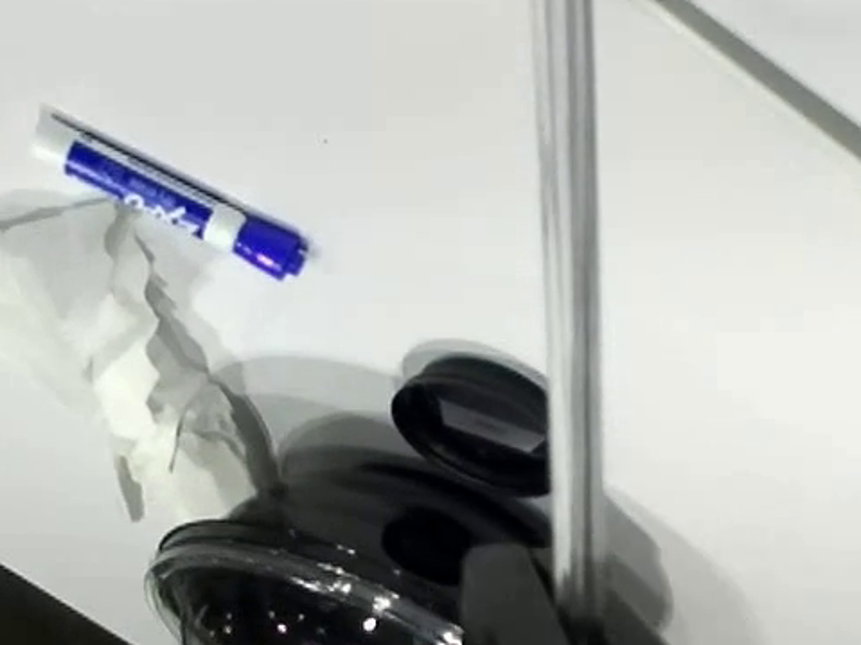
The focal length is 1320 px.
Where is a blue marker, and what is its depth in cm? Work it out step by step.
Position in the image: (186, 205)
Edge pixels: (36, 132), (302, 263)
Apparent size = √((302 - 36)² + (263 - 132)²) = 297 px
Physical size ≈ 12.2 cm
Distance = focal length × physical size / apparent size = 1320 × 12.2 / 297 = 54.2 cm
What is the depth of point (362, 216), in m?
0.503
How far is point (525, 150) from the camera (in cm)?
43.2
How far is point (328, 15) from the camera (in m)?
0.421
